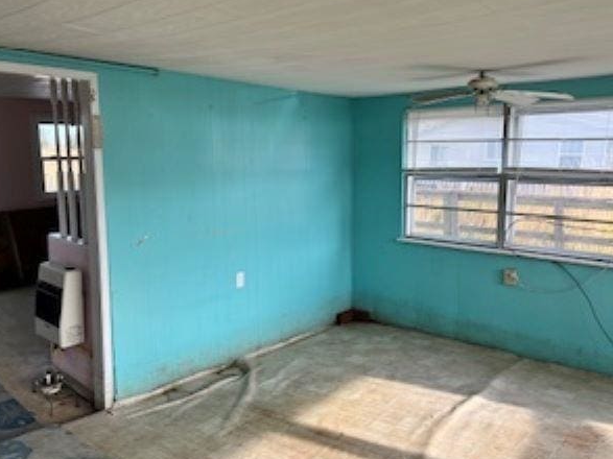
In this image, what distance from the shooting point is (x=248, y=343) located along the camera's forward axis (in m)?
4.25

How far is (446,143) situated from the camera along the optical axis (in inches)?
180

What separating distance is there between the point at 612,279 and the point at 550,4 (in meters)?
2.54

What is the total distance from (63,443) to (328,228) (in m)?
2.83

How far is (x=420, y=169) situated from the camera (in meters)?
4.73

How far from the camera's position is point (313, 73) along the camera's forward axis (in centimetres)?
355

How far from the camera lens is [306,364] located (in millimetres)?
4058

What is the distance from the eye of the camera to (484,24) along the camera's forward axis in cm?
222

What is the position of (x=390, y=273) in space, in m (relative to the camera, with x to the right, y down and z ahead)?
(0.79, 0.42, 4.99)

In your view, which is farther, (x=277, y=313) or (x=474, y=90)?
(x=277, y=313)

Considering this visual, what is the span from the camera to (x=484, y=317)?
14.5 feet

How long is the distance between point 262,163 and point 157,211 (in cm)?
104

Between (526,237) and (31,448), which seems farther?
(526,237)

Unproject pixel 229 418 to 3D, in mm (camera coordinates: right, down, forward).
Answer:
(-464, 1140, 3187)

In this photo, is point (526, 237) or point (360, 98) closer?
point (526, 237)

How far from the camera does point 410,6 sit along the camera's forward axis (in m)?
1.96

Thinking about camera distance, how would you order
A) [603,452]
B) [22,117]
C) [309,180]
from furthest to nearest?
1. [22,117]
2. [309,180]
3. [603,452]

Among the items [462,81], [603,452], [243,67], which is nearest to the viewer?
[603,452]

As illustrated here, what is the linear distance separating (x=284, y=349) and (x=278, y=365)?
37 cm

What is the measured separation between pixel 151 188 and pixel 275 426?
168 centimetres

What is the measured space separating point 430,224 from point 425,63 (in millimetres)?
1933

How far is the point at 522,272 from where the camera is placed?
165 inches

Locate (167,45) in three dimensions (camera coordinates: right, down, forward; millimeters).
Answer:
(-696, -923, 2632)
